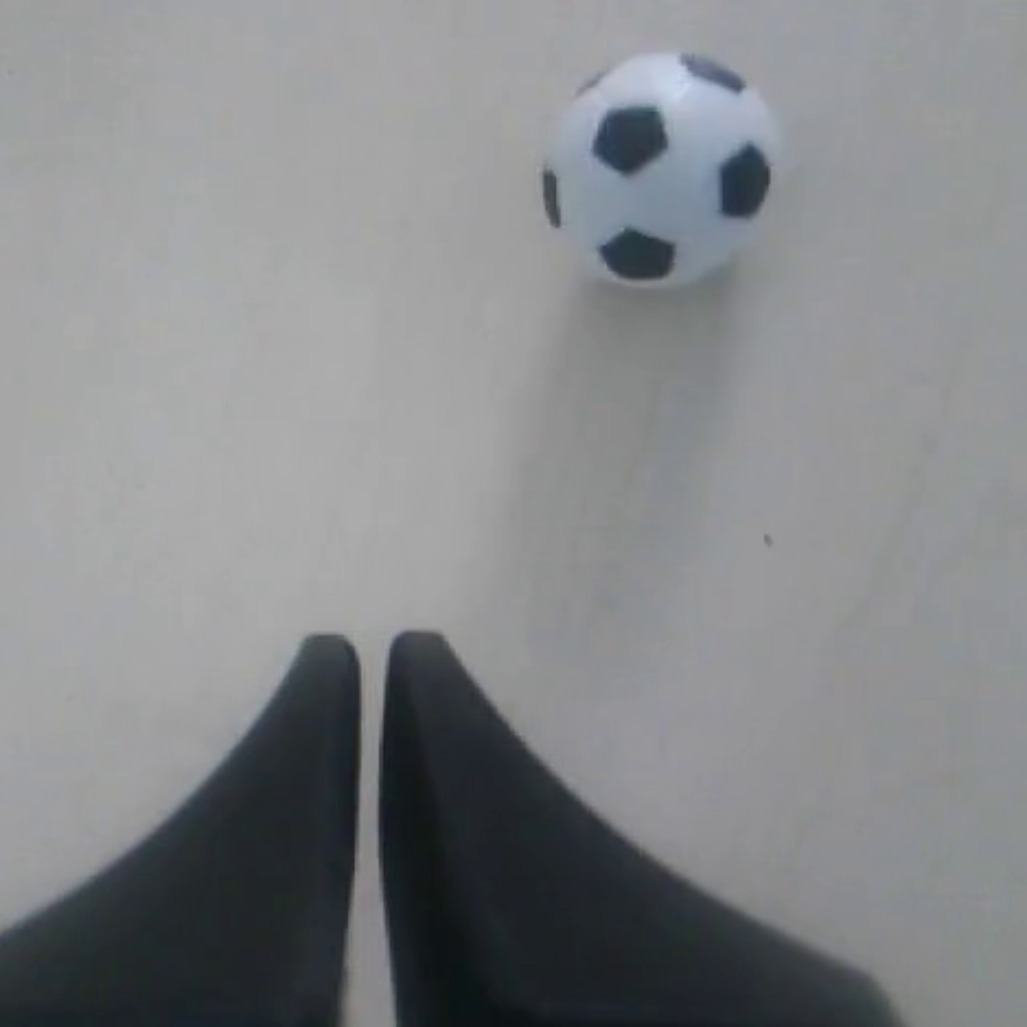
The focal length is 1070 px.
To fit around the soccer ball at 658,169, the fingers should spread 3.1 cm.
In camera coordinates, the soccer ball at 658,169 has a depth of 14.9 cm.
